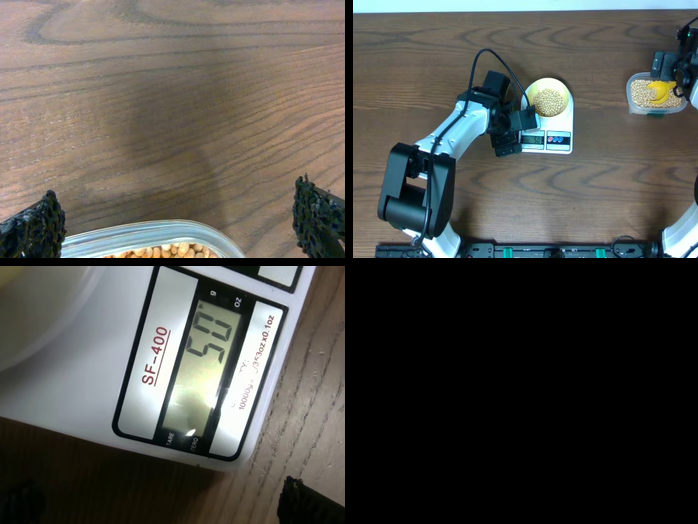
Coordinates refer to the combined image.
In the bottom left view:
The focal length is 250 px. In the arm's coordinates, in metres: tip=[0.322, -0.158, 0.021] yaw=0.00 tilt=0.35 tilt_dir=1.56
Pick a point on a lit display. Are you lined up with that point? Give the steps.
Lit display: pixel (212, 375)
Spot straight below the gripper: (161, 468)
Gap right in the picture ≈ 0.020 m
Gap up in the picture ≈ 0.046 m
Picture right, in the arm's axes = (cos(yaw), sin(yaw)) = (cos(0.00), sin(0.00)) = (1.000, 0.000)
Picture up, in the arm's axes = (-sin(yaw), cos(yaw)) = (0.000, 1.000)
Move = gap right × picture right + gap up × picture up = 0.020 × (1.000, 0.000) + 0.046 × (0.000, 1.000) = (0.020, 0.046) m
Goal = tip + move = (0.322, -0.158) + (0.020, 0.046) = (0.342, -0.112) m
Length of the move = √(0.020² + 0.046²) = 0.050 m
Lined up (within 0.02 m)? 0.050 ≥ 0.02, so no
